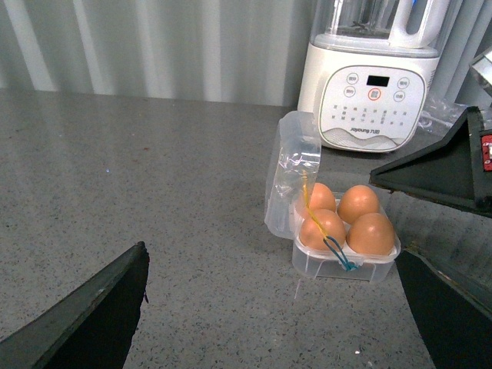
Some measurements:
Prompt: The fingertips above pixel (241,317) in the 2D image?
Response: Yes.

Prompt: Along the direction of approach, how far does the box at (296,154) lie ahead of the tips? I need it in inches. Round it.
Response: Looks like 6 inches.

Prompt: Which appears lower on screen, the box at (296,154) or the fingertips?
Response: The fingertips are lower in the shot.

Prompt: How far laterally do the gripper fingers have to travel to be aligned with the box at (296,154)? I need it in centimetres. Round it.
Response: I'd say 3 centimetres right.

